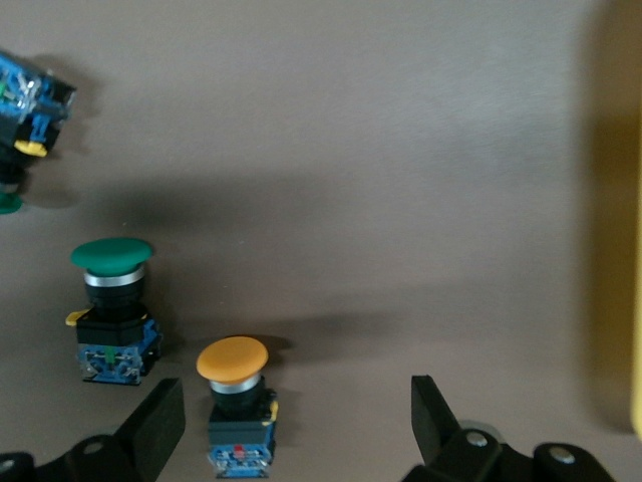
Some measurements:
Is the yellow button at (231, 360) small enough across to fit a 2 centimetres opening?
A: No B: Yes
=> A
